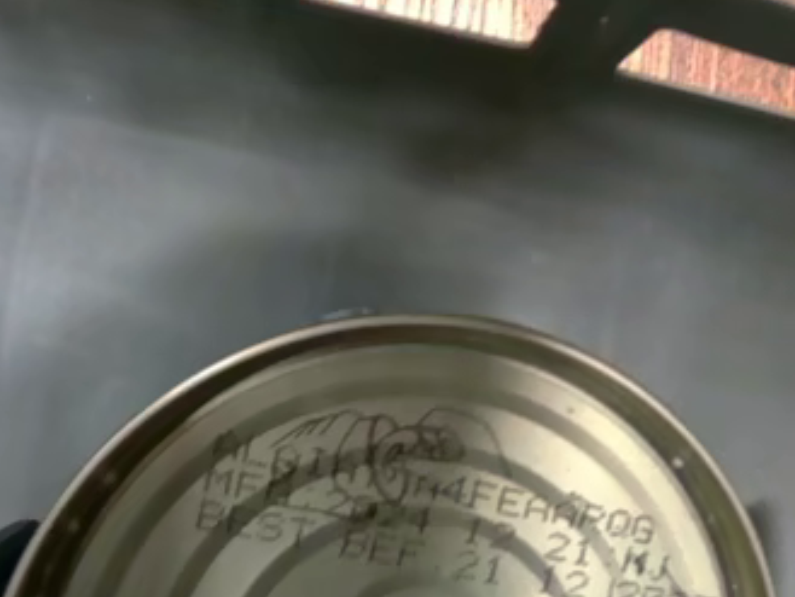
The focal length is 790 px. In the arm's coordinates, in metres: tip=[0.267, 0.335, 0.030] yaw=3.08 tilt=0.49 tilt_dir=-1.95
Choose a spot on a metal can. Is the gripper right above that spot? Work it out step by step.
Metal can: at (409, 525)
Where the gripper would land: (447, 564)
Gap right in the picture: about -0.007 m
Gap up in the picture: about 0.009 m
Picture right, in the arm's axes = (cos(yaw), sin(yaw)) = (cos(3.08), sin(3.08)) = (-0.998, 0.062)
Picture up, in the arm's axes = (-sin(yaw), cos(yaw)) = (-0.062, -0.998)
Move = gap right * picture right + gap up * picture up = -0.007 * (-0.998, 0.062) + 0.009 * (-0.062, -0.998) = (0.006, -0.009) m
Goal = tip + move = (0.267, 0.335) + (0.006, -0.009) = (0.273, 0.326) m
Length of the move = sqrt(0.006^2 + (-0.009)^2) = 0.011 m
Lined up (within 0.02 m)? 0.011 < 0.02, so yes
